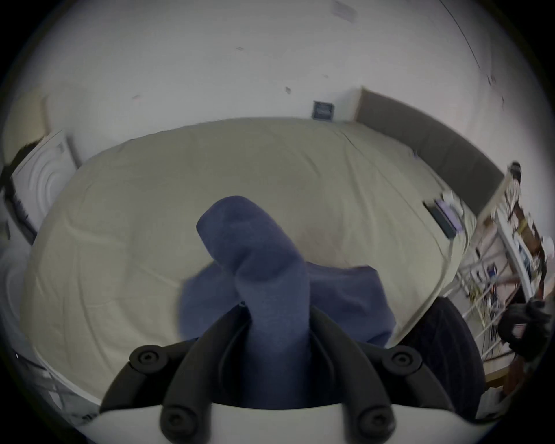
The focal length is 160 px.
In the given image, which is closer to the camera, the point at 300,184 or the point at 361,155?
the point at 300,184

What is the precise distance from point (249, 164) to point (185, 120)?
755 millimetres

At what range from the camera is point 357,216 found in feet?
1.082

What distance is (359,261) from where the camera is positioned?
25.9 centimetres

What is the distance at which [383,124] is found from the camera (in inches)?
30.42

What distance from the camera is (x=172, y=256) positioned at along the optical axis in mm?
222

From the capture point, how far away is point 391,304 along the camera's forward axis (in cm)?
20.9

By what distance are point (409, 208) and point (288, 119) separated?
75.6 centimetres

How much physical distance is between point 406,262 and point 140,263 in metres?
0.496

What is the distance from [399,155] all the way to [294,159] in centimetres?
62.5

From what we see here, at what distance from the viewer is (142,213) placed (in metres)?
0.269

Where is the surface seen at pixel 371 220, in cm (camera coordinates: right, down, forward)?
(20.9, -0.5, 32.9)

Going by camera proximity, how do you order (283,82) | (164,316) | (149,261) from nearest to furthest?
(164,316) → (149,261) → (283,82)

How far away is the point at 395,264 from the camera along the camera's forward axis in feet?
0.857

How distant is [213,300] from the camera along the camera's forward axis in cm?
17.8

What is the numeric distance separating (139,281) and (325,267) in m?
0.290

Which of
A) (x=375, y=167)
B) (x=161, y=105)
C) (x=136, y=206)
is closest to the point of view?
(x=136, y=206)

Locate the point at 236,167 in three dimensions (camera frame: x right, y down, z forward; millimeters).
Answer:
(-105, -142, 399)

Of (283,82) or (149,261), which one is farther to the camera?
(283,82)

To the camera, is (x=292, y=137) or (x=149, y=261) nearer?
(x=149, y=261)

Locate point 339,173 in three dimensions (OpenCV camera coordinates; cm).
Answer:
(17.8, -14.0, 43.8)

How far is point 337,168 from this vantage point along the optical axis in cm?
45.5

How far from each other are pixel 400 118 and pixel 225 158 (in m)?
0.998
